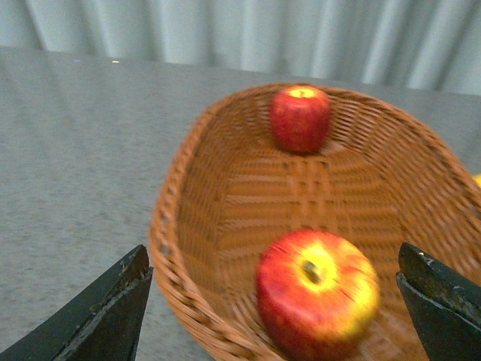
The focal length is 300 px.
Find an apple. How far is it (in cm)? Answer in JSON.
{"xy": [318, 285], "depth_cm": 15.6}
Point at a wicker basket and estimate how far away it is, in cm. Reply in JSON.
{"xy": [385, 184], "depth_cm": 31.3}
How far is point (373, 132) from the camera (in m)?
0.347
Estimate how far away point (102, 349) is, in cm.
7.5
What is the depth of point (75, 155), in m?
0.374
